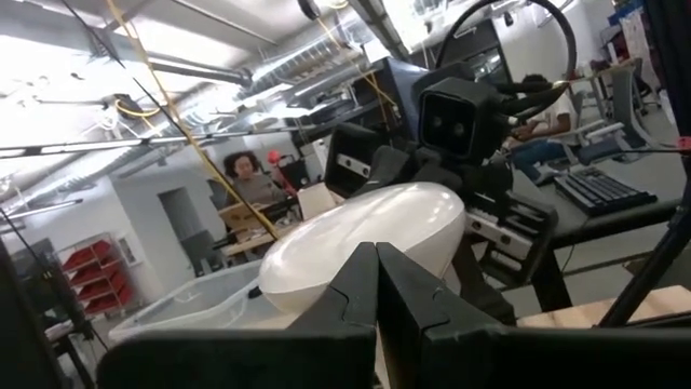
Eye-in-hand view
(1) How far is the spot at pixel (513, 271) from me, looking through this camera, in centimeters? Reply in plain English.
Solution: Looking through the camera, the spot at pixel (513, 271) is about 23.4 cm away.
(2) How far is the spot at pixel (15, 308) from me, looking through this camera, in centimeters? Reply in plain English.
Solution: Looking through the camera, the spot at pixel (15, 308) is about 85.4 cm away.
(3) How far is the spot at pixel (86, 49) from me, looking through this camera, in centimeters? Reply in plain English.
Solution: Looking through the camera, the spot at pixel (86, 49) is about 229.5 cm away.
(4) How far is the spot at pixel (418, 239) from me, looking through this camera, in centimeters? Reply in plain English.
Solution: Looking through the camera, the spot at pixel (418, 239) is about 13.3 cm away.
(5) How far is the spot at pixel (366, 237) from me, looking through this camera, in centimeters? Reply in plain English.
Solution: Looking through the camera, the spot at pixel (366, 237) is about 13.6 cm away.
